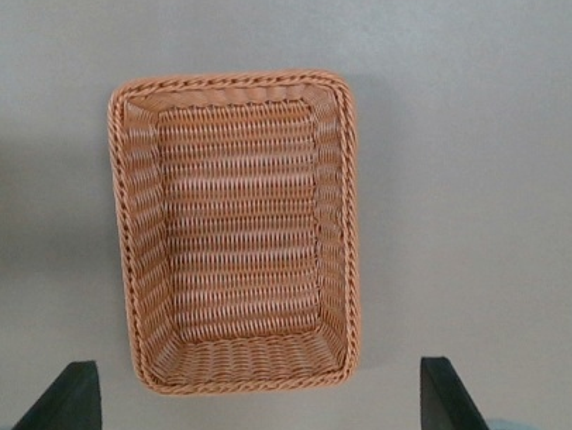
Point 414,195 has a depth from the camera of 61.2 centimeters.
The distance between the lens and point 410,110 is 58.8 centimeters.
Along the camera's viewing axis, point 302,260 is 63.1 centimeters out.
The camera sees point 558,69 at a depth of 57.6 centimeters.
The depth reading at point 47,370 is 66.5 centimeters.
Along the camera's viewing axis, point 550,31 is 56.6 centimeters out.
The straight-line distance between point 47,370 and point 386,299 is 41.0 centimeters.
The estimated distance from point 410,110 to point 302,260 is 20.7 centimeters.
